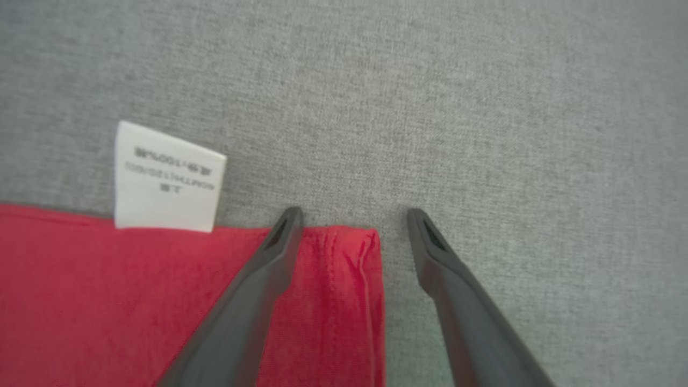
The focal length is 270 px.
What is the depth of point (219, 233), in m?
0.086
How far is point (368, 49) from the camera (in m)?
0.103
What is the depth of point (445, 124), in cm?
10.5
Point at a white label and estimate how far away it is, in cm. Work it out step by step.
Position in the image: (164, 177)
Opposite edges: (113, 174), (223, 179)
Apparent size = sqrt((223 - 113)^2 + (179 - 174)^2) = 110 px
True size ≈ 2.9 cm
Distance from the camera = focal length * true size / apparent size = 270 * 2.9 / 110 = 7.1 cm
